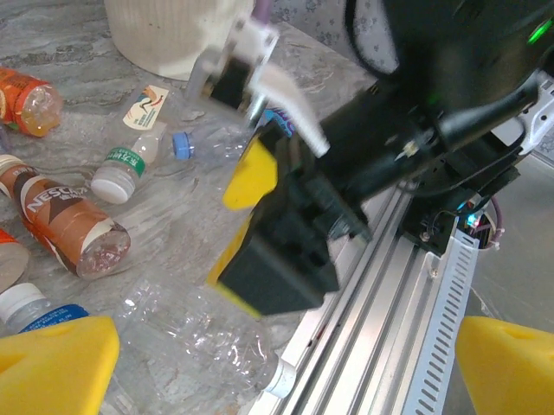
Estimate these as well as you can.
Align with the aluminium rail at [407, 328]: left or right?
right
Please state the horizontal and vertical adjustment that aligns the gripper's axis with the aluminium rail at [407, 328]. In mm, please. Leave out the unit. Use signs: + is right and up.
[141, -222]
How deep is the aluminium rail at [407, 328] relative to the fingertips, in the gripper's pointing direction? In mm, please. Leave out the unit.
224
